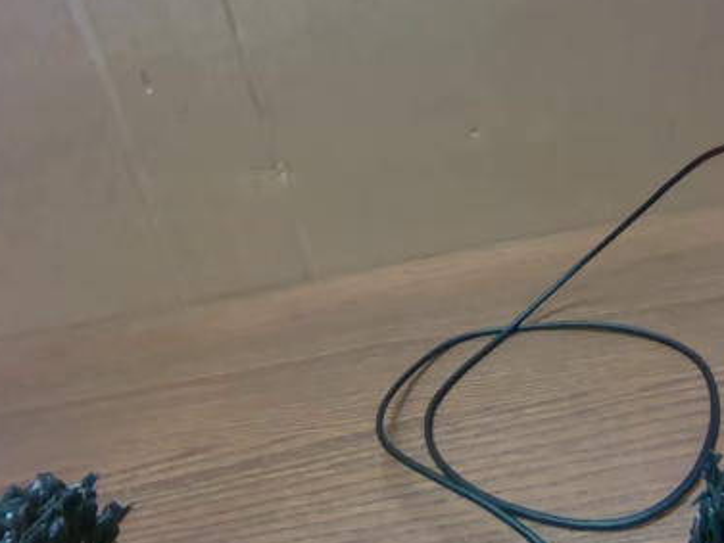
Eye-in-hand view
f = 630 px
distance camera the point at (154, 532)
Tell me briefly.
The depth is 0.377m.
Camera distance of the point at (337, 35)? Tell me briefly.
0.565m.
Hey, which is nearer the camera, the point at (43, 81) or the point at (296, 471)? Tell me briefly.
The point at (296, 471) is closest.
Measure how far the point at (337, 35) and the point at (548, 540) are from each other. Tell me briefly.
It comes to 0.451m.
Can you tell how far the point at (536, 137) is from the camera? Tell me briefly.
The point at (536, 137) sits about 0.579m away.
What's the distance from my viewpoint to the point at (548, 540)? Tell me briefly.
Its depth is about 0.294m.
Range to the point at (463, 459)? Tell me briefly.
0.359m, roughly.
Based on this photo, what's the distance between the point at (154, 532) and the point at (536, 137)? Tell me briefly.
I'd say 0.452m.
